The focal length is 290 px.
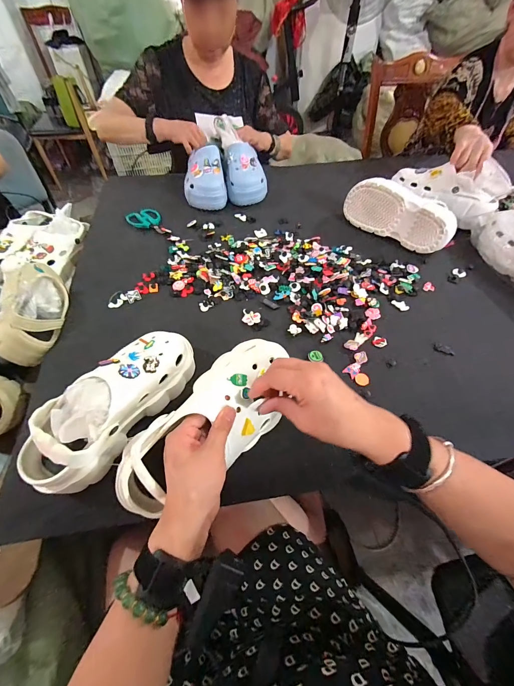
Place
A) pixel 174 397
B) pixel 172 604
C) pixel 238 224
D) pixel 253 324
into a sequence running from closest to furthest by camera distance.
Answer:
pixel 172 604 < pixel 174 397 < pixel 253 324 < pixel 238 224

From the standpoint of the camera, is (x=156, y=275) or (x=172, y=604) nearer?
(x=172, y=604)

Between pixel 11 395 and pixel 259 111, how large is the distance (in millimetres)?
1101

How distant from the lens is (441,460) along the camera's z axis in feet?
0.921

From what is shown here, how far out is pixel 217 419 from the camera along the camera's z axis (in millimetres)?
328

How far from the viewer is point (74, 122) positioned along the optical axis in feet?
6.550

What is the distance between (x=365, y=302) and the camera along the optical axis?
590mm

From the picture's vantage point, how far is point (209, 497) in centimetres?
28.5

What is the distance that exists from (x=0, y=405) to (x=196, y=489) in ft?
1.407

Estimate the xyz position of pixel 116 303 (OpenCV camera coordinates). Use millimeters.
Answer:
(-288, -82, 601)

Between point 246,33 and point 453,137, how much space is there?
2.204m

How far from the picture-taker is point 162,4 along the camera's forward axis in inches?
74.24

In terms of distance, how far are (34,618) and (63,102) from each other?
268.0 centimetres

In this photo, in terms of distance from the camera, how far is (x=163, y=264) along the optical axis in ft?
2.208

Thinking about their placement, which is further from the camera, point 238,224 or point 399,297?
point 238,224

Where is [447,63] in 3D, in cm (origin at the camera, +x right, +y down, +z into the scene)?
(79.3, -116.0, 122.0)

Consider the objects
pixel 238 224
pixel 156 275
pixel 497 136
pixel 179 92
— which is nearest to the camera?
pixel 156 275

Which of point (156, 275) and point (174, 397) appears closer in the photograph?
point (174, 397)

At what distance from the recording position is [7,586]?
0.416 metres

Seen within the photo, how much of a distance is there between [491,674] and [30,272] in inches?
44.72

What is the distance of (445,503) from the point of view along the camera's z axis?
0.283 metres

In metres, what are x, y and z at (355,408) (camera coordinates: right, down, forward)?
(0.095, 0.063, 0.283)

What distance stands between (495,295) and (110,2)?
110.40 inches
